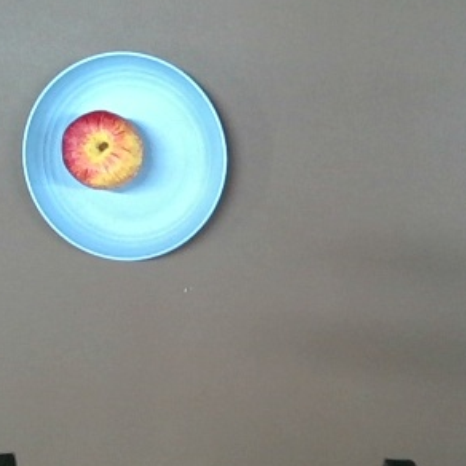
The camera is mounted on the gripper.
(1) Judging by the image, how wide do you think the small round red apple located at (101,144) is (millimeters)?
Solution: 72
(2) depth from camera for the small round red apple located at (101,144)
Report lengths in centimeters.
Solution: 56.1
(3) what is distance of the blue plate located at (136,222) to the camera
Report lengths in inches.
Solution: 24.7
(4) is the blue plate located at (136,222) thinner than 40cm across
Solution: Yes.
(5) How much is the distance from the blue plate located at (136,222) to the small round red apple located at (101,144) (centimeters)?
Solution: 9.6
